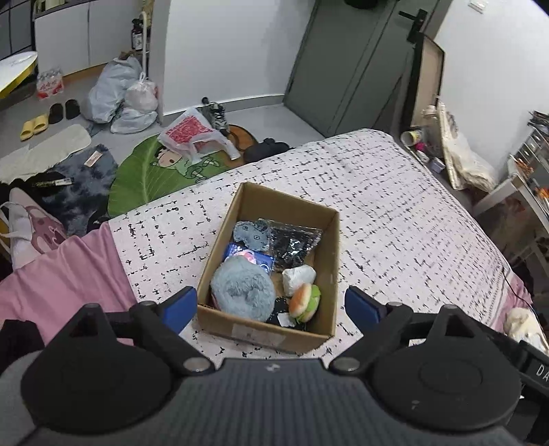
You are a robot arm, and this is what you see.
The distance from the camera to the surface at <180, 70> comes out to 105.1 cm.
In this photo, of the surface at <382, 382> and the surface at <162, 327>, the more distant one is the surface at <162, 327>.
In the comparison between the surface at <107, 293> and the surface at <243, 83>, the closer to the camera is the surface at <107, 293>.
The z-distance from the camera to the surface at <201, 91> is 124.4 cm.
